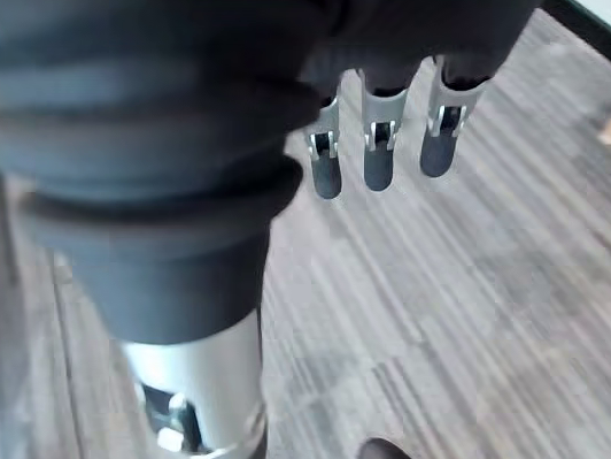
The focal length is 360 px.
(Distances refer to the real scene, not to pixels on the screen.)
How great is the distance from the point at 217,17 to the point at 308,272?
60.8 cm

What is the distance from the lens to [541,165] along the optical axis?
2.263 ft

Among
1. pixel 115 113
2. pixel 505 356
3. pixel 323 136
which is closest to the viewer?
pixel 115 113

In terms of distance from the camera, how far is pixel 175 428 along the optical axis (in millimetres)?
98

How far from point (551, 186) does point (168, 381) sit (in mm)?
773

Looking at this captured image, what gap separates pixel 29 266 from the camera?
2.415 ft

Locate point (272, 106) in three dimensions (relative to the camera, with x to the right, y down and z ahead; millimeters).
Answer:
(-5, -20, 61)

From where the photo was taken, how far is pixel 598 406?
0.53 m

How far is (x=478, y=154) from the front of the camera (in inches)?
28.12

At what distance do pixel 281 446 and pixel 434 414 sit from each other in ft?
0.80

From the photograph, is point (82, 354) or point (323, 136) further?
point (82, 354)

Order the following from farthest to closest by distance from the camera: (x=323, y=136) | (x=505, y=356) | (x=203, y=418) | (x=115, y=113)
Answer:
1. (x=505, y=356)
2. (x=323, y=136)
3. (x=203, y=418)
4. (x=115, y=113)

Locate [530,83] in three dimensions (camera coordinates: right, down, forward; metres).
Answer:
(0.466, -0.300, 0.779)

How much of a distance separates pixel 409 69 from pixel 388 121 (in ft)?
0.14

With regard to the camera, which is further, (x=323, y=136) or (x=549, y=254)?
(x=549, y=254)

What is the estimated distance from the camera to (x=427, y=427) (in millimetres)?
528

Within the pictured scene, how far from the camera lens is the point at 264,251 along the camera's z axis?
0.07m

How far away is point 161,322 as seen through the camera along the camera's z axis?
2.52 inches

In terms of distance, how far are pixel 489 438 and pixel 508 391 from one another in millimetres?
77

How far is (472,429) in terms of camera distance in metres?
0.53

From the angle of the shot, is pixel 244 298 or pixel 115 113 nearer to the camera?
pixel 115 113

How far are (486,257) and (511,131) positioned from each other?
0.27 m

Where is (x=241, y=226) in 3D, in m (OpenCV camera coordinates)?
(-0.011, 0.000, 0.062)
